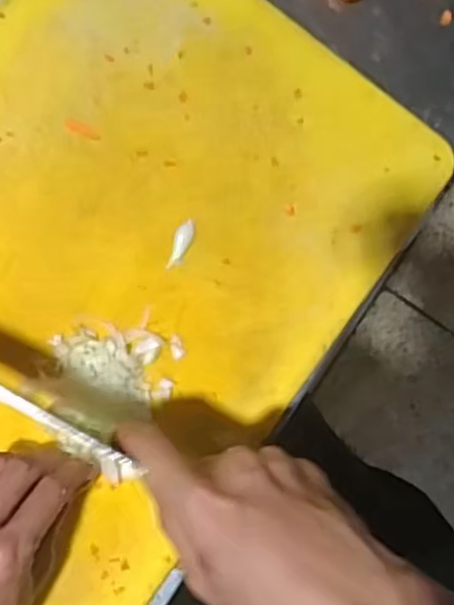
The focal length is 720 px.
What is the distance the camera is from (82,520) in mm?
452

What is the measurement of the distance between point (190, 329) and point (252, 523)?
16.6 cm

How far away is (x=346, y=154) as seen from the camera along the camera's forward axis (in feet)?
1.536

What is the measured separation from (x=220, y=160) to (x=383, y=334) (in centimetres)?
90.4

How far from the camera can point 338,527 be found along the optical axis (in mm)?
326

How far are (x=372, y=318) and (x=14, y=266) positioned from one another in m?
0.947

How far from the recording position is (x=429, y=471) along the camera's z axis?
129.9 cm

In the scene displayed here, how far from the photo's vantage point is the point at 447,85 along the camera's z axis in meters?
0.493

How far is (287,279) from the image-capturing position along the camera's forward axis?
46.8 cm

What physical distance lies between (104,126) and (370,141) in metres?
0.172

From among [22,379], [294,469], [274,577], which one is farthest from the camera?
[22,379]

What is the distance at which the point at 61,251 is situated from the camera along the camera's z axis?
0.448 meters

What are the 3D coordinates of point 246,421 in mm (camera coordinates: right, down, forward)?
(12, 76, 464)

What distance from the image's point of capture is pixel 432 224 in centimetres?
131.8

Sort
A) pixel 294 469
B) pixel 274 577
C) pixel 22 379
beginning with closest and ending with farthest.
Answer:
pixel 274 577, pixel 294 469, pixel 22 379

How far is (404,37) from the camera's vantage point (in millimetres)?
489

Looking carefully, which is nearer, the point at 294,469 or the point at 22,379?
the point at 294,469

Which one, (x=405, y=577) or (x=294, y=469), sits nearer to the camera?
(x=405, y=577)

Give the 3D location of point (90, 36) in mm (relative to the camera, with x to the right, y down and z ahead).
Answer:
(-87, -169, 449)

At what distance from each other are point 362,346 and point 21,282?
0.937 m

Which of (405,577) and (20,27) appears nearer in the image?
(405,577)

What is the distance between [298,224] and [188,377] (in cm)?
12.2

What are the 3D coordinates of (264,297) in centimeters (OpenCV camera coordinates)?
(2.4, -0.3, 46.7)
